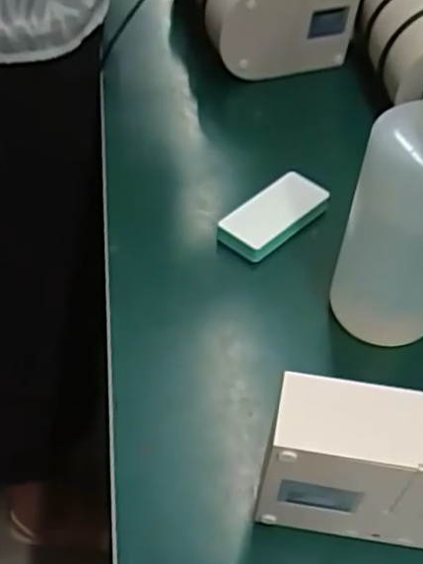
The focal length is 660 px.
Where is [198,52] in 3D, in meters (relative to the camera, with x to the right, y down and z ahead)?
(-0.012, -0.235, 0.732)

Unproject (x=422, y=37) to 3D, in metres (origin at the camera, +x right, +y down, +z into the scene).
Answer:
(0.175, -0.198, 0.576)

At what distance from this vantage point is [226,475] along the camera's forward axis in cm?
37.8

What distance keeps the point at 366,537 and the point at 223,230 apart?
25.1 centimetres

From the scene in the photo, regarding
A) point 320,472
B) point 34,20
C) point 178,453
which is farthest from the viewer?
point 34,20

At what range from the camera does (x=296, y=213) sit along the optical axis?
52.0 cm

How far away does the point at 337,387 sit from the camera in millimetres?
309

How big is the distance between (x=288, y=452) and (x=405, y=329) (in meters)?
0.187

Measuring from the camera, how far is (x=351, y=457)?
0.935ft

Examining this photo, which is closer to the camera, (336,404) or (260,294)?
(336,404)

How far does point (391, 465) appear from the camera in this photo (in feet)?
0.930

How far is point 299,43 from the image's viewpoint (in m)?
0.647

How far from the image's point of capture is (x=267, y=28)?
62.6cm

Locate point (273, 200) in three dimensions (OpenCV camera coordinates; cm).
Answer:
(4.8, -6.0, 52.2)

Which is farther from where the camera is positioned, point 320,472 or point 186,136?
point 186,136

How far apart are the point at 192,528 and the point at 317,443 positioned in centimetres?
11.2

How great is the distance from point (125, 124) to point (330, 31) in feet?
0.686

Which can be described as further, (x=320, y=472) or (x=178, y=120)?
(x=178, y=120)

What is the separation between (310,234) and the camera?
522mm

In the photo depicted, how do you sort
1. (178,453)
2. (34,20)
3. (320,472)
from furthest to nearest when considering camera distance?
(34,20)
(178,453)
(320,472)

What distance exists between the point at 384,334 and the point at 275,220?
12.3 centimetres

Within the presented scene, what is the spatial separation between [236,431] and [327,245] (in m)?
0.187

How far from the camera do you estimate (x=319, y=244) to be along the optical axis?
521 mm
